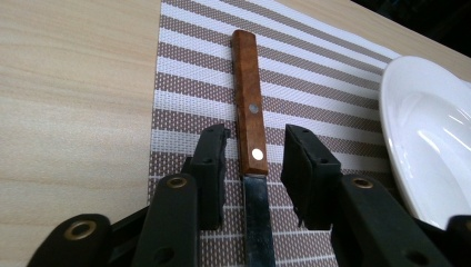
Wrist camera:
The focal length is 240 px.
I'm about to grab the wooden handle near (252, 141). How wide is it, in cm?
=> 1.4 cm
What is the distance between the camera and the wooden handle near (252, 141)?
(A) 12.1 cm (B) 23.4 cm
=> A
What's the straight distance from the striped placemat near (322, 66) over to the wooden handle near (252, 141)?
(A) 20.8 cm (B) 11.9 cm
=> B
